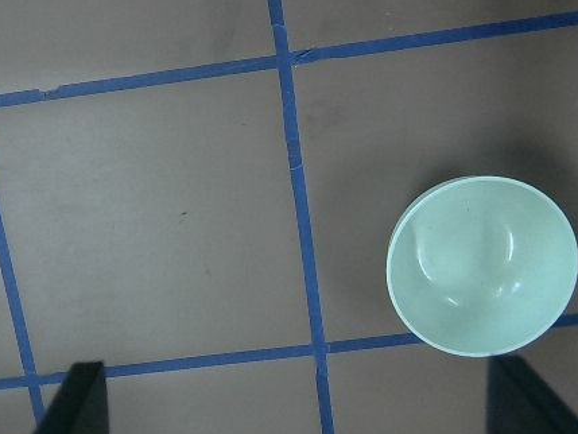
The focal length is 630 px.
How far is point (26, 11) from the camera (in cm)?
47.6
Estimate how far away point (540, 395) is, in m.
0.12
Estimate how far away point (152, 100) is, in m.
0.48
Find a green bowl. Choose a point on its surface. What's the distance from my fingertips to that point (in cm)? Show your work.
Where the fingertips would meet: at (292, 372), depth ≈ 16.0 cm
Green bowl: at (481, 251), depth ≈ 49.2 cm
Forward = object depth - fingertip depth = 49.2 - 16.0 = 33.2 cm
Right of the fingertips ≈ 17.2 cm
Down from the fingertips ≈ 2.4 cm
Distance = √(forward² + right² + down²) = √(33.2² + 17.2² + 2.4²) = 37.5 cm
